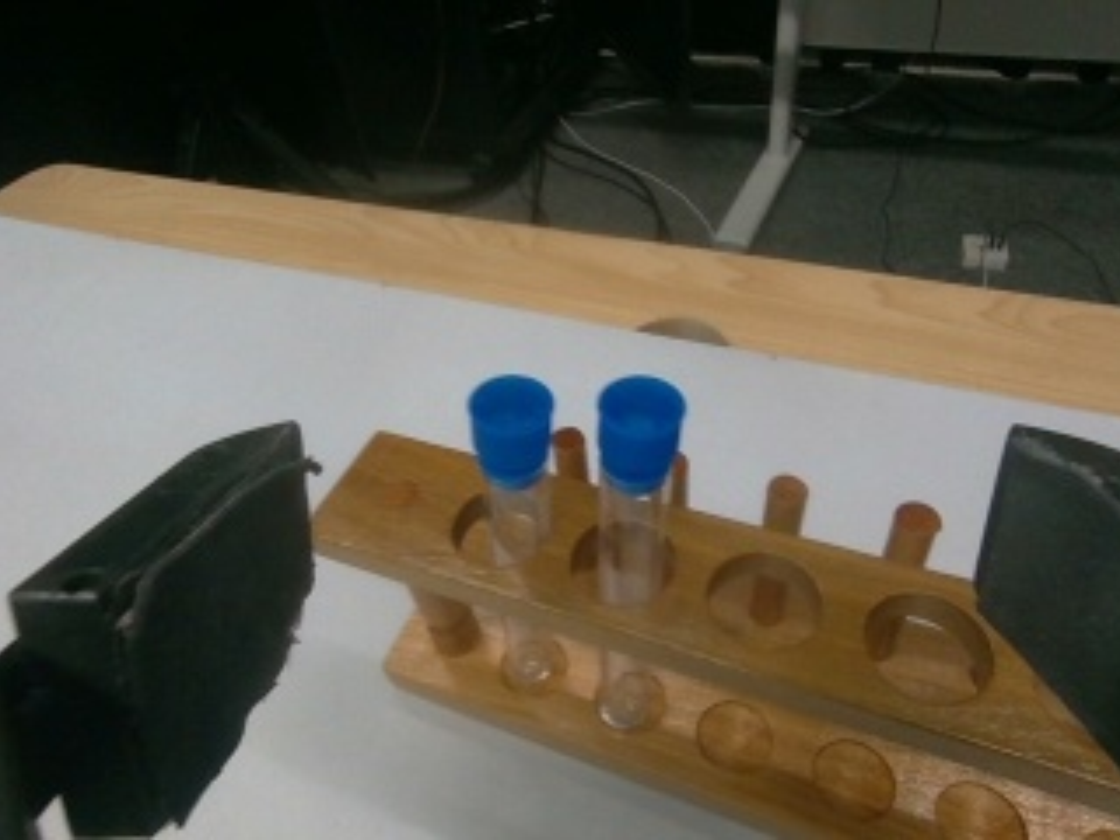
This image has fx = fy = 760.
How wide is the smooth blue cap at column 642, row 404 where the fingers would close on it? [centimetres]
1.4 cm.
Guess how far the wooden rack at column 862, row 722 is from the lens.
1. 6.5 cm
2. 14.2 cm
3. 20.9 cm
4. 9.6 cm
2
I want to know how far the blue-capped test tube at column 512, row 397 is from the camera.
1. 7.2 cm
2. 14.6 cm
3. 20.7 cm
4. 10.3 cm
2
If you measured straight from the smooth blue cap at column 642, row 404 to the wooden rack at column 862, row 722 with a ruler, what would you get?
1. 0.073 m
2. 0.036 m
1
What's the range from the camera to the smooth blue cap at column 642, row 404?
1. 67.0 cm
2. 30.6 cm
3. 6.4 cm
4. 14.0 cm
4
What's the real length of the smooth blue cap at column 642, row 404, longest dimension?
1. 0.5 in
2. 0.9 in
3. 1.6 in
2
